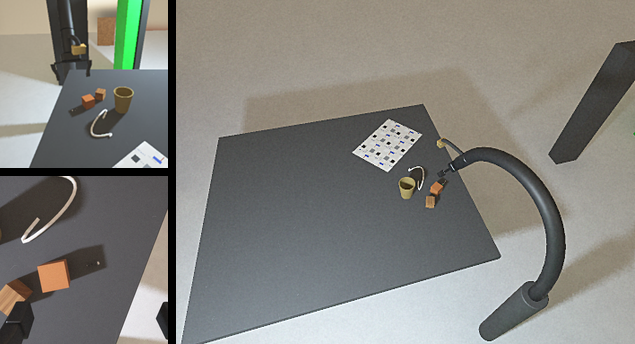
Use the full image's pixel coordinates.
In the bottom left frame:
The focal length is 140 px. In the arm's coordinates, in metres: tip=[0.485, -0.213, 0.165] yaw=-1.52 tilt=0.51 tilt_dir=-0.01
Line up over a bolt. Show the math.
Bolt: pixel (93, 264)
Spot straight below the gripper: (85, 275)
Gap right in the picture ~ 0.012 m
Gap up in the picture ~ 0.019 m
Picture right, in the arm's axes = (cos(yaw), sin(yaw)) = (cos(-1.52), sin(-1.52)) = (0.051, -0.999)
Picture up, in the arm's axes = (-sin(yaw), cos(yaw)) = (0.999, 0.051)
Move = gap right * picture right + gap up * picture up = 0.012 * (0.051, -0.999) + 0.019 * (0.999, 0.051) = (0.020, -0.011) m
Goal = tip + move = (0.485, -0.213) + (0.020, -0.011) = (0.505, -0.224) m
Length of the move = sqrt(0.020**2 + (-0.011)**2) = 0.023 m
Lined up before moving (within 0.02 m)? 0.023 >= 0.02, so no
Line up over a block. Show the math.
Block: pixel (54, 275)
Spot straight below the gripper: (85, 275)
Gap right in the picture ~ -0.046 m
Gap up in the picture ~ 0.007 m
Picture right, in the arm's axes = (cos(yaw), sin(yaw)) = (cos(-1.52), sin(-1.52)) = (0.051, -0.999)
Picture up, in the arm's axes = (-sin(yaw), cos(yaw)) = (0.999, 0.051)
Move = gap right * picture right + gap up * picture up = -0.046 * (0.051, -0.999) + 0.007 * (0.999, 0.051) = (0.005, 0.046) m
Goal = tip + move = (0.485, -0.213) + (0.005, 0.046) = (0.490, -0.167) m
Length of the move = sqrt(0.005**2 + 0.046**2) = 0.046 m
Lined up before moving (within 0.02 m)? 0.046 >= 0.02, so no
